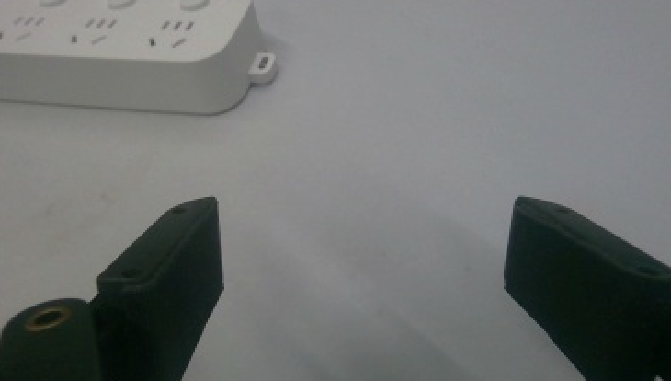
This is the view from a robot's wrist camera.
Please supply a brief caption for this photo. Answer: Open gripper near a white power strip
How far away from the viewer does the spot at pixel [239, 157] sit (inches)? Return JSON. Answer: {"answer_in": 7.1}
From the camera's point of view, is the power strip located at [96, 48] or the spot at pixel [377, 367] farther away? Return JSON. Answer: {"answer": "power strip located at [96, 48]"}
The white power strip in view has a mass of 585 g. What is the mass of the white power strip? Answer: The white power strip has a mass of 585 g.
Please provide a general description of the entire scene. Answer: The photo looks down on a plain, pale surface, with part of a white power strip visible in the upper left corner. Two dark gripper fingers extend into the view from the lower left and lower right. The area between the fingers is empty.
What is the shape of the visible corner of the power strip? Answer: Smoothly rounded
